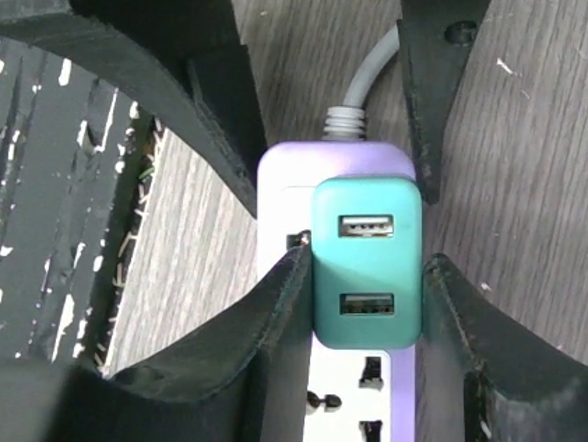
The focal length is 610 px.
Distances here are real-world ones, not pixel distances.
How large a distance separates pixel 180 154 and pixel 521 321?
0.451 feet

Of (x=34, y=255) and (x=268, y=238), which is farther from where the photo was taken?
(x=34, y=255)

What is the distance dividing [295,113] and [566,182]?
0.100 meters

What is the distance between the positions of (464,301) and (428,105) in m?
0.069

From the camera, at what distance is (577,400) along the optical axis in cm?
3.8

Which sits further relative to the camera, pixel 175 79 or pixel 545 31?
pixel 545 31

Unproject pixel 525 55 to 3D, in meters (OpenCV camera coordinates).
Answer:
(0.082, -0.059, 0.203)

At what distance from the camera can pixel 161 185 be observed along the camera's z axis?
0.232 meters

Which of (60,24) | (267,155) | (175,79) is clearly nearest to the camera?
(60,24)

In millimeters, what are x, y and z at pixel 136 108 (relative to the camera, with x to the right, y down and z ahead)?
(-57, -42, 232)

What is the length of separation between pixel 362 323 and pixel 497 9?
132 millimetres

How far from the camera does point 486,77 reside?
0.678 ft

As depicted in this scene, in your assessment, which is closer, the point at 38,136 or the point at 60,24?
the point at 60,24

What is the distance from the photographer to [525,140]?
20.4 cm

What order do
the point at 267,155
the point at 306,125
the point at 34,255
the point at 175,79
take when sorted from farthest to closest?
the point at 34,255 > the point at 306,125 > the point at 267,155 > the point at 175,79

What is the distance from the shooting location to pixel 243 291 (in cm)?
22.7

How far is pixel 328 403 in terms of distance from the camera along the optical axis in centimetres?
18.6

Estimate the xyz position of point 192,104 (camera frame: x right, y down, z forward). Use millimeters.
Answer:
(-26, -30, 159)

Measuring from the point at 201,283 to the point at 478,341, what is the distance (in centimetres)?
15.6

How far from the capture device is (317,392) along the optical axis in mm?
187

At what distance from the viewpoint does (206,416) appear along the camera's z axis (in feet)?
0.197

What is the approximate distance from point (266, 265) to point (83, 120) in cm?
10.0

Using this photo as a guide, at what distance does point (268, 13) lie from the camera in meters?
0.222
